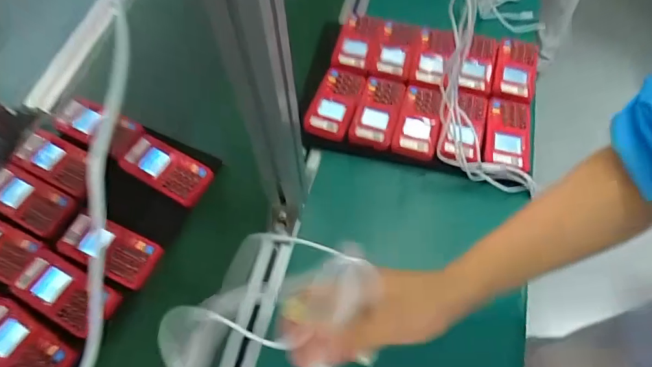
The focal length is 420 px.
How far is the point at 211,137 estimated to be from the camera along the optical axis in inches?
26.39

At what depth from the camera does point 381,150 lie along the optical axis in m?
0.606

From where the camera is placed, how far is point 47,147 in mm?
580

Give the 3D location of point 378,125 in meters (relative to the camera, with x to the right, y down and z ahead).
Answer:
(0.076, -0.084, 0.607)

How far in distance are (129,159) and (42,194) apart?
0.396 ft

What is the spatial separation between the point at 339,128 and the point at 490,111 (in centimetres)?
23.1

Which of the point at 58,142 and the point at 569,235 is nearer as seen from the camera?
the point at 569,235

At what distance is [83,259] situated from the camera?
1.700 ft

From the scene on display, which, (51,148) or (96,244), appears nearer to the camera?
(96,244)

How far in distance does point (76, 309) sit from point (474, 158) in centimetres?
54.1

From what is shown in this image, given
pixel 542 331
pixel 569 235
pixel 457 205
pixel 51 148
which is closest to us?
pixel 569 235

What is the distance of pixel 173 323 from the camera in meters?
0.313

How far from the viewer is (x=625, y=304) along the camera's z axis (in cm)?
81.4

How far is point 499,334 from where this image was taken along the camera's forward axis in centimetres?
53.6

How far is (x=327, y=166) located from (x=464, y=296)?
0.369 metres

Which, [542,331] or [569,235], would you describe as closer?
[569,235]

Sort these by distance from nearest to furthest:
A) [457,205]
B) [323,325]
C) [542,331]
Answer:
1. [323,325]
2. [457,205]
3. [542,331]

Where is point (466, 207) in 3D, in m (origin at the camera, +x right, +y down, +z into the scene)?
(0.239, 0.041, 0.717)

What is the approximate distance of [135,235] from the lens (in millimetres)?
539

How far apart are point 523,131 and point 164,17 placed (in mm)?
498

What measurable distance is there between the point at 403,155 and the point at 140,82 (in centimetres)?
37.9

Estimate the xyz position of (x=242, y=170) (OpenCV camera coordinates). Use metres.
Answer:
(-0.126, -0.019, 0.633)

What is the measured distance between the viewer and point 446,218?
0.730m
